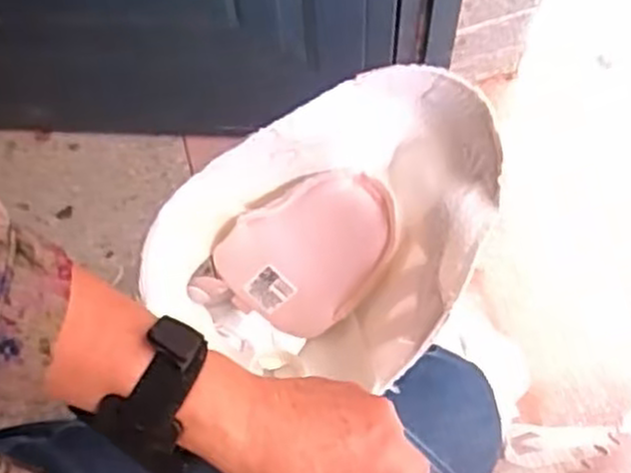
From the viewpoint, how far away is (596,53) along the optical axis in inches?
46.51

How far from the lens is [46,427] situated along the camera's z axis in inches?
18.01

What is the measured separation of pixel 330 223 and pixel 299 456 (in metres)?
0.14

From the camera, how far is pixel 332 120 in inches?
15.12

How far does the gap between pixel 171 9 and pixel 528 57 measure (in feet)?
1.82

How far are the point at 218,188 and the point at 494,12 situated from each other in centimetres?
67.7

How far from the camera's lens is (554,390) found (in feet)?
2.99

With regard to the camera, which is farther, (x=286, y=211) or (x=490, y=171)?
(x=286, y=211)

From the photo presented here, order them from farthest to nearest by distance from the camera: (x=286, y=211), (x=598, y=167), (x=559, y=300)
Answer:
(x=598, y=167) > (x=559, y=300) > (x=286, y=211)

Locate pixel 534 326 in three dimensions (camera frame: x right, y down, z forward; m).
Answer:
(0.275, 0.114, 0.954)

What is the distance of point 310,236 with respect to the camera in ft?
1.44

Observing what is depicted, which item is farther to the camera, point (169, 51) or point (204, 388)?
point (169, 51)

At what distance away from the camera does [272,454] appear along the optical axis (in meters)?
0.33

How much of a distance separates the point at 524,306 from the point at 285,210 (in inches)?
24.07

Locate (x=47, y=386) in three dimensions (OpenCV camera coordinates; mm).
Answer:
(-111, 62, 311)

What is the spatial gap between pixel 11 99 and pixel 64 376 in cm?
81.3

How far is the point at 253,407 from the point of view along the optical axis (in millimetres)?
336

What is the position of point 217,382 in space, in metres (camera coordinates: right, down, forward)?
(-0.043, 0.065, 0.334)

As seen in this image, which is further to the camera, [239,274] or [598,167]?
[598,167]

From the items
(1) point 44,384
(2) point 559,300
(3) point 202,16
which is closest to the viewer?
(1) point 44,384

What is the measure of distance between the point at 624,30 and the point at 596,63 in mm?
86

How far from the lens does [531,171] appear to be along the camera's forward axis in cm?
106.1

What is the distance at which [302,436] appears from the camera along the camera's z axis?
0.34 metres
